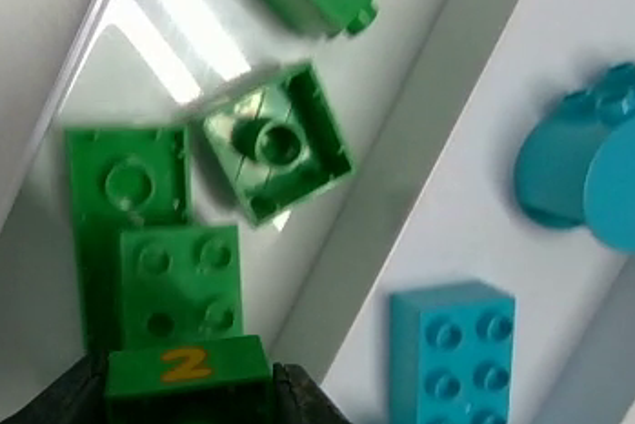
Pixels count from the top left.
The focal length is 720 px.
The axial distance from the jaws to the green brick at (275, 141) is 3 inches.
Relative to the end effector, the green brick at (275, 141) falls on the right.
